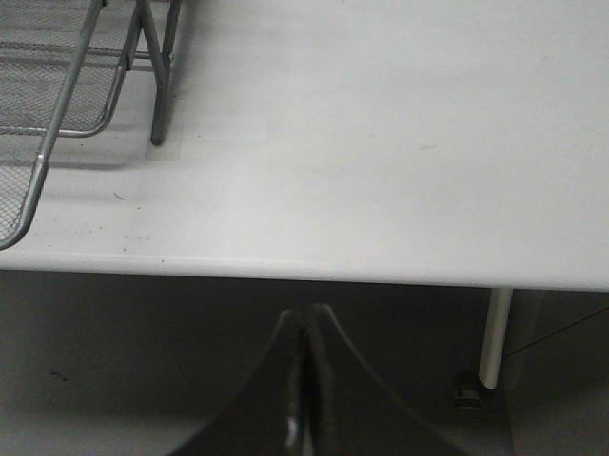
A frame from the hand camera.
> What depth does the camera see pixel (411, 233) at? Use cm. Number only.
38.8
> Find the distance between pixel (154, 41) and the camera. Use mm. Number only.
396
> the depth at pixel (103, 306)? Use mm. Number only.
996
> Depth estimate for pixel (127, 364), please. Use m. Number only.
1.086
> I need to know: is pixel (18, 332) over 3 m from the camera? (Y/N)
N
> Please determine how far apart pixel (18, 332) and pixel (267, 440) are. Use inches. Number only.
49.5
